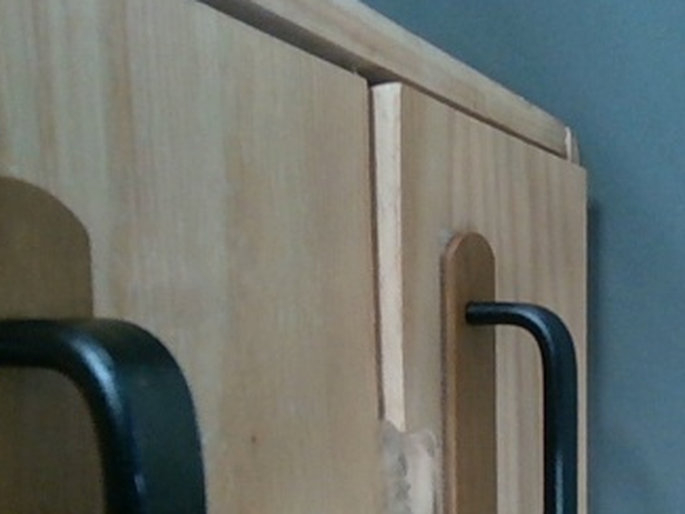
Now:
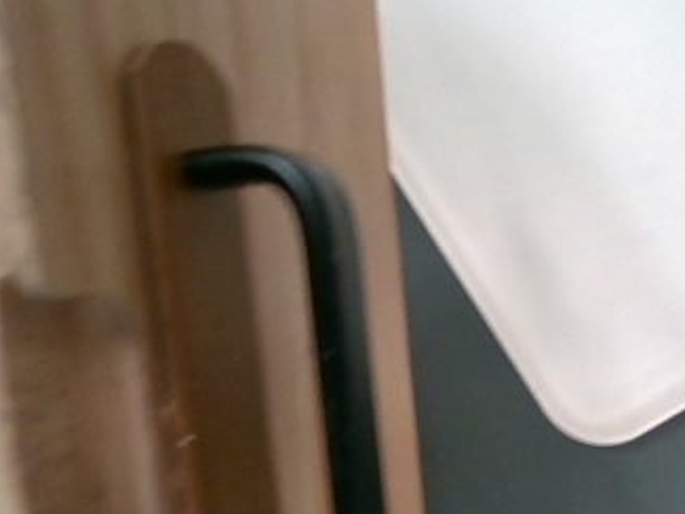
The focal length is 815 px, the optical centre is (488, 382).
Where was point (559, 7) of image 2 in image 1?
out of view
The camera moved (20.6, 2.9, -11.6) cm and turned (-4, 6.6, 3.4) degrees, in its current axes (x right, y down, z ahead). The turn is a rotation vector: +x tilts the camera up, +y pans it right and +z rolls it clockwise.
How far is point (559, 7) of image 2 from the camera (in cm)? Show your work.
In image 1: out of view, so can't triangulate
Estimated depth ≈ 38.3 cm
